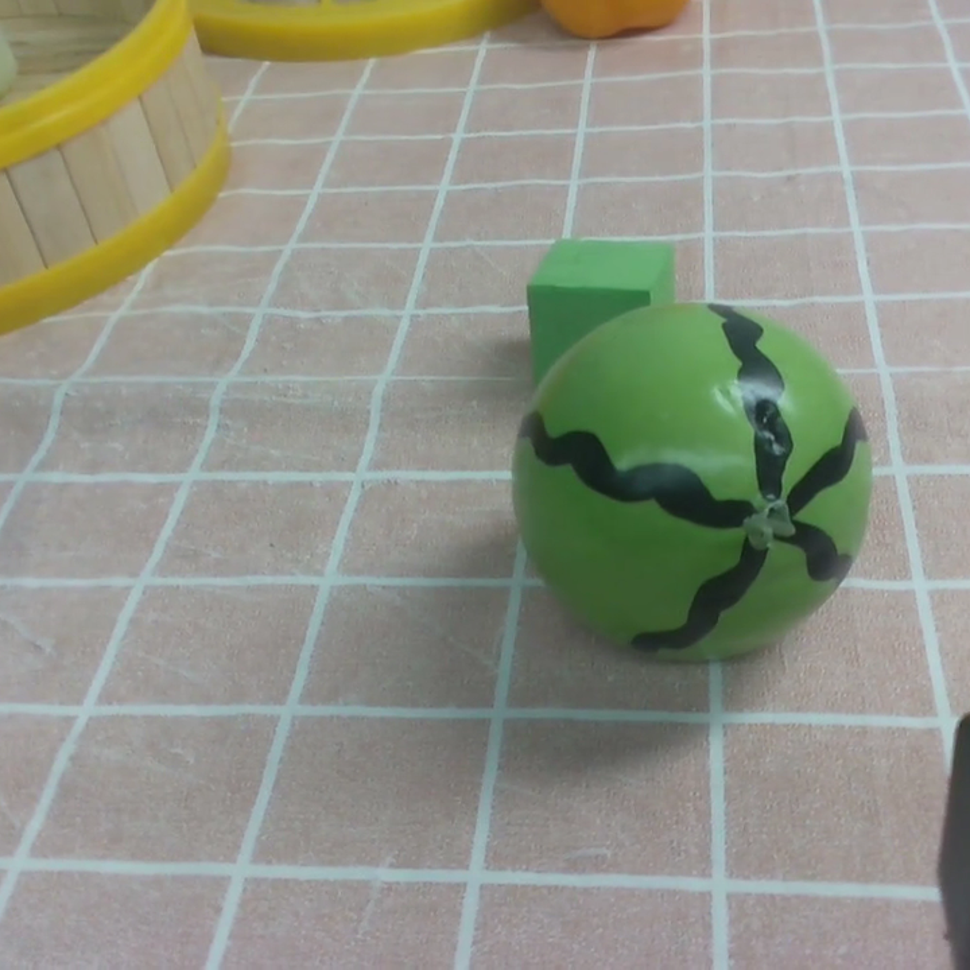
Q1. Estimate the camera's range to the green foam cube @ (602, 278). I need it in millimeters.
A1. 329 millimeters.

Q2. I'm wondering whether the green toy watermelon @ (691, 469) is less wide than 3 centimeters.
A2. No

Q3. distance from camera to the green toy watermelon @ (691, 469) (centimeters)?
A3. 23.2 centimeters.

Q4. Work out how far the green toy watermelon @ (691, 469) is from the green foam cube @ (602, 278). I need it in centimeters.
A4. The distance is about 11.1 centimeters.

